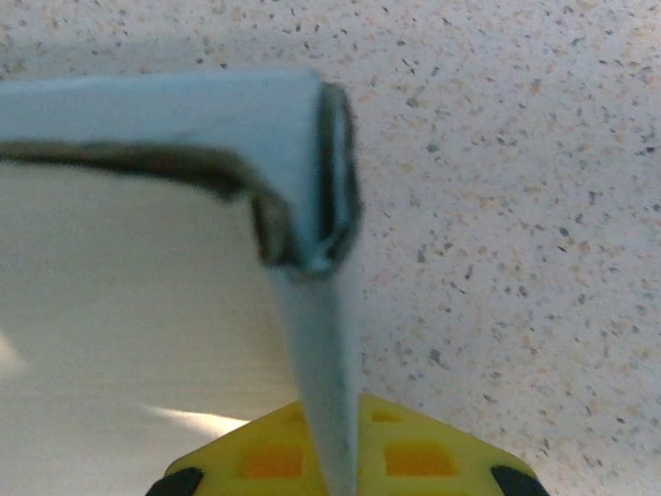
What's the range from the camera to the point at column 296, row 196? Use a full sentence.
The point at column 296, row 196 has a depth from the camera of 0.133 metres.
Determine the distance from the point at column 296, row 196 to the point at column 127, row 292. Use a full sentence.
As the crow flies, the point at column 296, row 196 to the point at column 127, row 292 is 0.056 metres.
What distance separates the point at column 222, row 392 from the camera? Use a full sentence.
The range from the camera to the point at column 222, row 392 is 0.127 metres.
please estimate depth for the point at column 127, row 292
Use a full sentence.
Measured from the camera, the point at column 127, row 292 is 0.129 metres away.
I'm trying to tell which is farther from the camera, the point at column 438, row 467 or the point at column 593, row 294. Use a full sentence.
From the camera's viewpoint, the farther of the point at column 438, row 467 and the point at column 593, row 294 is the point at column 593, row 294.
